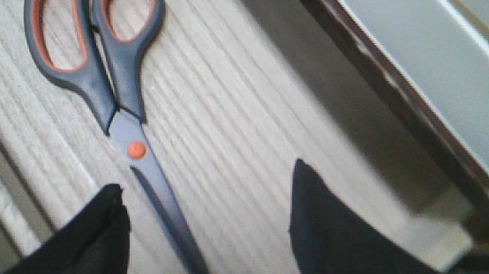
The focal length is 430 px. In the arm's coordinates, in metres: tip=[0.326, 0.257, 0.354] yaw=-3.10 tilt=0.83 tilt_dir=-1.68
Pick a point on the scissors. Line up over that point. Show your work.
Scissors: pixel (119, 113)
Spot straight below the gripper: (179, 255)
Error right in the image ≈ -0.033 m
Error up in the image ≈ 0.070 m
Image right, in the arm's axes = (cos(yaw), sin(yaw)) = (cos(-3.10), sin(-3.10)) = (-0.999, -0.042)
Image up, in the arm's axes = (-sin(yaw), cos(yaw)) = (0.042, -0.999)
Move = error right × image right + error up × image up = -0.033 × (-0.999, -0.042) + 0.070 × (0.042, -0.999) = (0.036, -0.069) m
Target = tip + move = (0.326, 0.257) + (0.036, -0.069) = (0.362, 0.188) m
Length of the move = √(0.036² + (-0.069)²) = 0.078 m
Lined up to begin with (within 0.02 m)? 0.078 ≥ 0.02, so no
